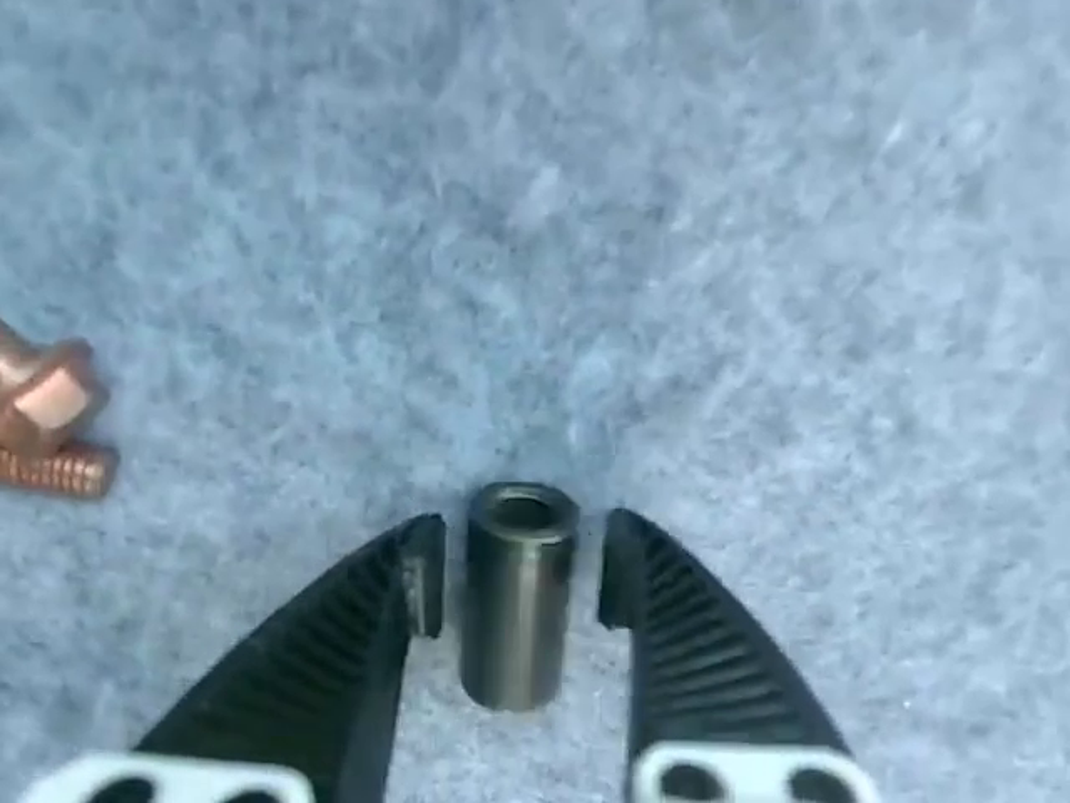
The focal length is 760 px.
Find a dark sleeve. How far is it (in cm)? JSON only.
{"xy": [519, 613], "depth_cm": 10.8}
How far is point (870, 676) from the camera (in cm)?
13.6
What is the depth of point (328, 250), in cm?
10.6
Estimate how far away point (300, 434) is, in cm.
11.5
